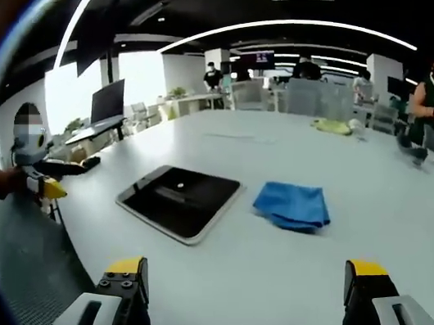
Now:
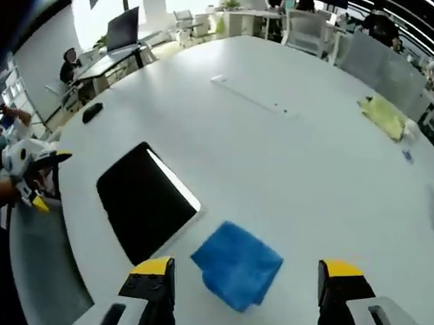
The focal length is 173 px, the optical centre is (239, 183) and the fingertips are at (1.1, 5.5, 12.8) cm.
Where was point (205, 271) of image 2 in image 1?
[271, 212]
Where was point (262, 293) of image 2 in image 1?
[325, 210]
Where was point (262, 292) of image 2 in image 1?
[324, 209]
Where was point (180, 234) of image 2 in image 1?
[230, 204]
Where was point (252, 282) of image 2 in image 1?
[312, 204]
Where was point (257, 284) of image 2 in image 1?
[317, 204]
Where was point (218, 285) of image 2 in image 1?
[286, 215]
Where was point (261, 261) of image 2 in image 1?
[308, 193]
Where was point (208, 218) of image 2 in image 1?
[249, 190]
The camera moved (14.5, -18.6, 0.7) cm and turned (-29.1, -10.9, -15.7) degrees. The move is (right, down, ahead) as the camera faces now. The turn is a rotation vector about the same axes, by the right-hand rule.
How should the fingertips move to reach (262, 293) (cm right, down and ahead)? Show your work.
Match in image 1: (325, 210)
Lens distortion: too large to triangulate
Depth ≈ 20.5 cm
Right of the camera ≈ 3.2 cm
Down from the camera ≈ 15.4 cm
From the fingertips = (right, down, depth) − fingertips = (3.2, 15.4, 20.5) − (1.1, 5.5, 12.8) = (2.1, 9.9, 7.7) cm
Would the fingertips close on that exact spot? no
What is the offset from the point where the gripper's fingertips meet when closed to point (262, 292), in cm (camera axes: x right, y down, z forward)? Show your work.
Match in image 1: (324, 209)
Lens distortion: too large to triangulate
Depth ≈ 20.5 cm
Right of the camera ≈ 3.2 cm
Down from the camera ≈ 15.2 cm
From the fingertips = (right, down, depth) − fingertips = (3.2, 15.2, 20.5) − (1.1, 5.5, 12.8) = (2.1, 9.7, 7.7) cm
Would the fingertips close on that exact spot? no
